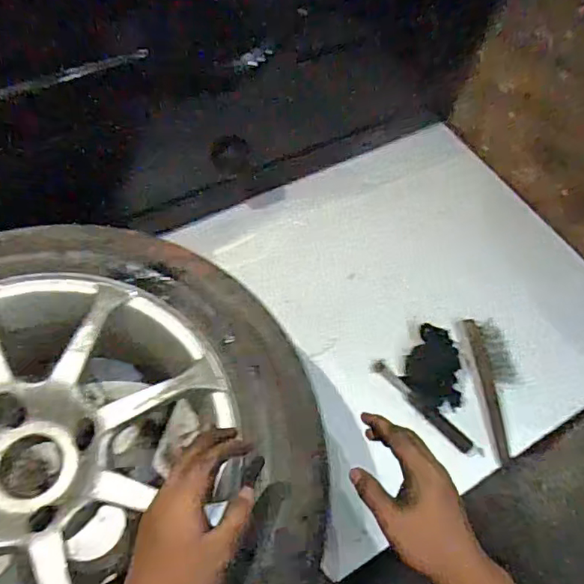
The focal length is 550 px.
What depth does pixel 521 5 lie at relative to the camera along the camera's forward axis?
81.1cm

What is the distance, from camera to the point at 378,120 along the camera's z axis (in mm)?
963

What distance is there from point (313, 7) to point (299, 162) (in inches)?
9.46

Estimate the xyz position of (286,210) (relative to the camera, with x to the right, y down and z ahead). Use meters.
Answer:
(-0.009, -0.139, 0.937)

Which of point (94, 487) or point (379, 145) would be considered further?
point (379, 145)

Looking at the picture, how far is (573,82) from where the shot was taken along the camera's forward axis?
31.75 inches

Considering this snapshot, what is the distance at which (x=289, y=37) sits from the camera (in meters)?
0.87

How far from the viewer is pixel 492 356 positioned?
77.4 centimetres

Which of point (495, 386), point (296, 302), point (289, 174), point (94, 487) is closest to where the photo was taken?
point (94, 487)

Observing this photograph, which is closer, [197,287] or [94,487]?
[94,487]

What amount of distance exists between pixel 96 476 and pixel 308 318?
407 mm

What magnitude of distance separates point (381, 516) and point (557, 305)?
0.54m

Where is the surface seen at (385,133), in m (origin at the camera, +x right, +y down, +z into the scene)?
(0.165, -0.277, 0.971)

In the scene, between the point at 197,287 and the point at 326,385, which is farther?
the point at 326,385

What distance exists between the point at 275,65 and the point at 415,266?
15.42 inches

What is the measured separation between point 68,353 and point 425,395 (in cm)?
46.2

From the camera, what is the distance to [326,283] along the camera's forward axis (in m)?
0.88

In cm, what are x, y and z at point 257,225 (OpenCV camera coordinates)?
(-5.8, -11.0, 92.2)

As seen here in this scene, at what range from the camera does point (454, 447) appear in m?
0.73

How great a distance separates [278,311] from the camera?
33.15 inches

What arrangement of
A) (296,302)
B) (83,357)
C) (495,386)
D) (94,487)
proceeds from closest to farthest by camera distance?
(94,487), (83,357), (495,386), (296,302)

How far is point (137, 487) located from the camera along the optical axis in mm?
525

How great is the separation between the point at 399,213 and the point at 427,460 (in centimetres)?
53.7
